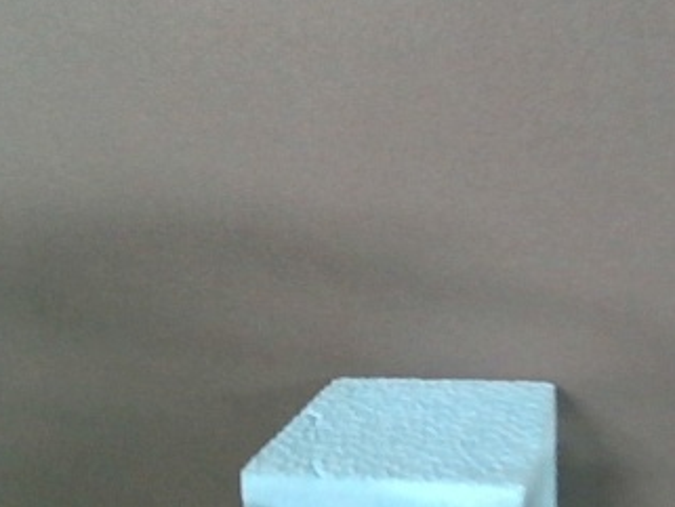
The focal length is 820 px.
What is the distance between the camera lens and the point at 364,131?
0.204 meters

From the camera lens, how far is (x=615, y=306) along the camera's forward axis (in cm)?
19.2

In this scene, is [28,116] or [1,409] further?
[1,409]

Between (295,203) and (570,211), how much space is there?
70 millimetres

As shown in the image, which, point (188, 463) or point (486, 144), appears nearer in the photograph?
point (486, 144)

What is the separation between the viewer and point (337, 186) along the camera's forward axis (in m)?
0.209

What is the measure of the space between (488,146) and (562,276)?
3.7cm

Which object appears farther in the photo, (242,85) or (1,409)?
(1,409)

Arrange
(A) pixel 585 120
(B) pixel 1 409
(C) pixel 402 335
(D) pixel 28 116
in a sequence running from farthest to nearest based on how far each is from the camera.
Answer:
(B) pixel 1 409 → (D) pixel 28 116 → (C) pixel 402 335 → (A) pixel 585 120

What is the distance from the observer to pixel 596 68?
18.4cm

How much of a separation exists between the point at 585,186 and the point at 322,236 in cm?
6.8

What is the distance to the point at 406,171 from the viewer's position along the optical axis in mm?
203

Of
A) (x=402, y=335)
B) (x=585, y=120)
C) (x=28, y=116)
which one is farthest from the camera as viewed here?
(x=28, y=116)

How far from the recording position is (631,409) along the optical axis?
0.640ft

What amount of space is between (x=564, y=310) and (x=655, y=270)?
2.4 centimetres

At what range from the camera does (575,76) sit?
18.5 centimetres

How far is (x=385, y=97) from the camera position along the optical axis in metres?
0.201

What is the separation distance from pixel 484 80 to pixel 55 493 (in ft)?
0.575

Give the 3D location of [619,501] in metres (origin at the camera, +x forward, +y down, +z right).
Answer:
(0.200, 0.064, 0.072)

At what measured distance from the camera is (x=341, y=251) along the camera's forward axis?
212 millimetres

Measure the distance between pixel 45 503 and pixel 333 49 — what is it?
0.161m

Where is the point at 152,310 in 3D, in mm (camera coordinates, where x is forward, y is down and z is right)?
(233, 16, -50)

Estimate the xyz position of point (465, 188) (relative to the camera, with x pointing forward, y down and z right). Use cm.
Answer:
(19.9, -1.6, 3.2)
